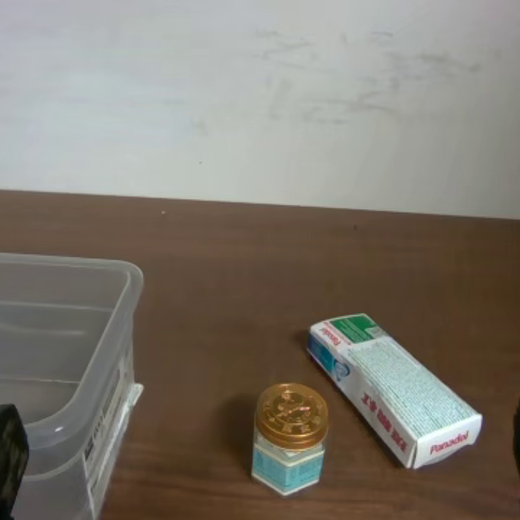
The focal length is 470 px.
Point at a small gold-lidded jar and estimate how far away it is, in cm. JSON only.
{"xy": [291, 413], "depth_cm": 25.0}
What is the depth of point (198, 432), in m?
0.301
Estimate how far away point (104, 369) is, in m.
0.211
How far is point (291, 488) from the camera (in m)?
0.258
